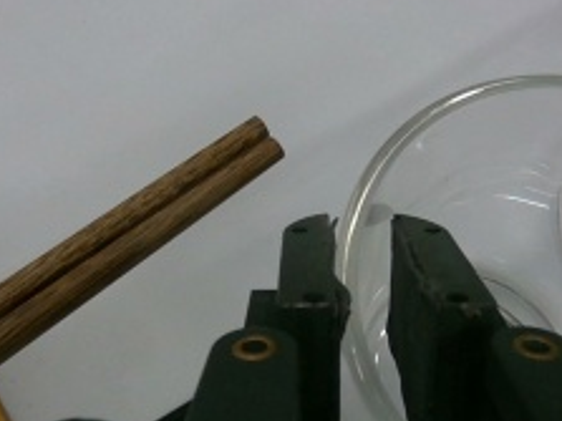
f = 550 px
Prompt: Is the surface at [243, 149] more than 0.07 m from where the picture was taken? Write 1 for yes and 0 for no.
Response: 1

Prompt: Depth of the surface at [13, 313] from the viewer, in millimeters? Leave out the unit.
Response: 87

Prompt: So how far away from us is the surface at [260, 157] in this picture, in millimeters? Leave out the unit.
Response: 99

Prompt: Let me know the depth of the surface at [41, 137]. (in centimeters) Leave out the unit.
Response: 19.7

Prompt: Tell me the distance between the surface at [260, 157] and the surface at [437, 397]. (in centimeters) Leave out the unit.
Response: 5.0

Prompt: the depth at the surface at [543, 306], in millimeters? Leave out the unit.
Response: 157

